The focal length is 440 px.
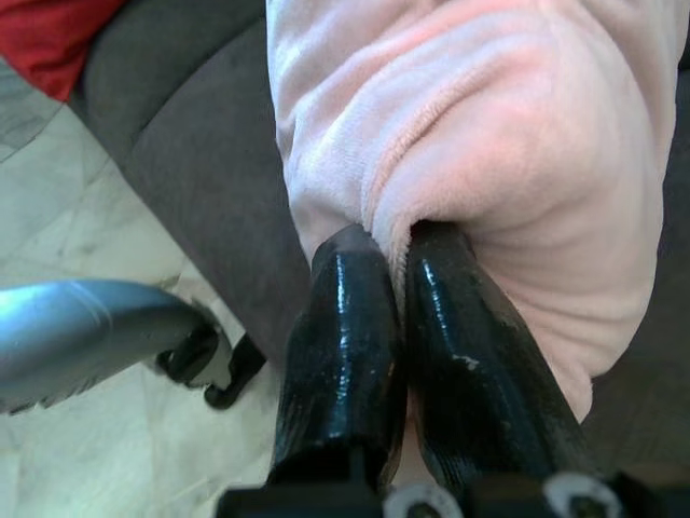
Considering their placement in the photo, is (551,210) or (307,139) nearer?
(551,210)

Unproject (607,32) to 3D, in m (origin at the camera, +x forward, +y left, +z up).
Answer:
(0.110, -0.067, 0.056)

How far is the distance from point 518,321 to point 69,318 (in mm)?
401

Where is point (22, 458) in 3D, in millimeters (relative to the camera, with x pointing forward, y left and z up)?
(955, 713, -457)

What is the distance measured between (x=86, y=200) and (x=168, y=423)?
63.2cm

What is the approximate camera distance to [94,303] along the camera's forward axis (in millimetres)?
389

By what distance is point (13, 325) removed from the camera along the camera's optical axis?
13.28 inches

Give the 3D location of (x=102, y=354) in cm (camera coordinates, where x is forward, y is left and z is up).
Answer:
(40.2, 22.5, -9.6)

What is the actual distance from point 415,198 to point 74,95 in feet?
2.351

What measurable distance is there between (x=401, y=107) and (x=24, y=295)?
0.396 m

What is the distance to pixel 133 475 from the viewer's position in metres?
0.895

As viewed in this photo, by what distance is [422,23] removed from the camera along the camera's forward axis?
0.338 feet

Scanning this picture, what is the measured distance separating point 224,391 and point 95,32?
650 mm

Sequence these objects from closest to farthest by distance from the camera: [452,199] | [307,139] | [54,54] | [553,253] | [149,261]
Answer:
1. [452,199]
2. [553,253]
3. [307,139]
4. [54,54]
5. [149,261]

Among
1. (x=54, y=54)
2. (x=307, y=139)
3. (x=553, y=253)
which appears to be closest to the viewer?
(x=553, y=253)

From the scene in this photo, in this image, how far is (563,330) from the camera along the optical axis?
0.351 feet

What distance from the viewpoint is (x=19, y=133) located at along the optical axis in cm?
124.1

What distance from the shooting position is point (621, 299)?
112 millimetres

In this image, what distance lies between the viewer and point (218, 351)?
628 mm

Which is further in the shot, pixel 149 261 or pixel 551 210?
pixel 149 261

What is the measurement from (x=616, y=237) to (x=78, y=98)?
725 millimetres

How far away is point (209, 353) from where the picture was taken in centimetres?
59.9
